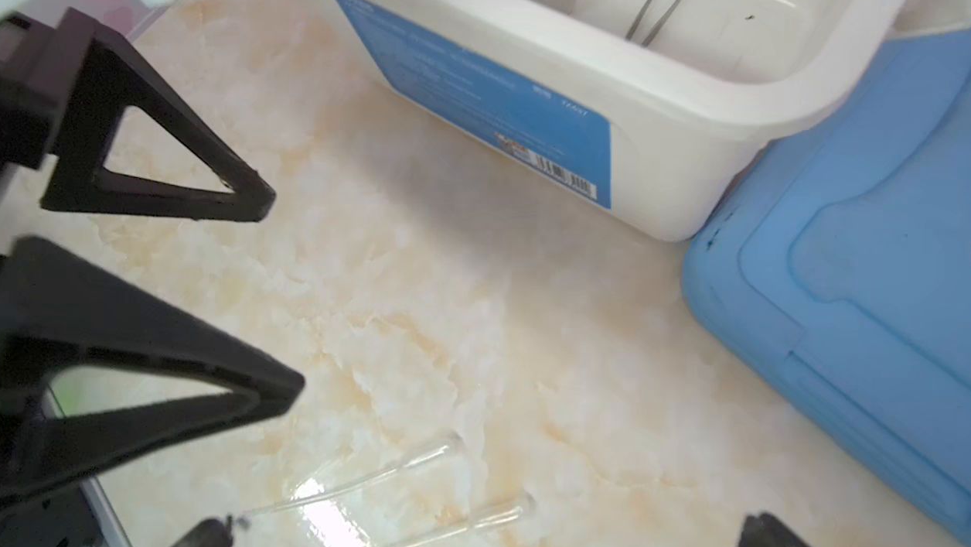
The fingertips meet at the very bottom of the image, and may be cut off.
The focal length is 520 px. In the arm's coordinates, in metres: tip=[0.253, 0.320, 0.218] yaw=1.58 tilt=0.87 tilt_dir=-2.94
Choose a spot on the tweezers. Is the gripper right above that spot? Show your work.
Tweezers: pixel (670, 5)
Where the gripper would land: (563, 495)
Gap right in the image ≈ 0.098 m
Gap up in the image ≈ 0.299 m
Image right, in the arm's axes = (cos(yaw), sin(yaw)) = (cos(1.58), sin(1.58)) = (-0.009, 1.000)
Image up, in the arm's axes = (-sin(yaw), cos(yaw)) = (-1.000, -0.009)
Move = gap right × image right + gap up × image up = 0.098 × (-0.009, 1.000) + 0.299 × (-1.000, -0.009) = (-0.300, 0.095) m
Goal = tip + move = (0.253, 0.320) + (-0.300, 0.095) = (-0.047, 0.415) m
Length of the move = √((-0.300)² + 0.095²) = 0.315 m
Lined up (within 0.02 m)? 0.315 ≥ 0.02, so no
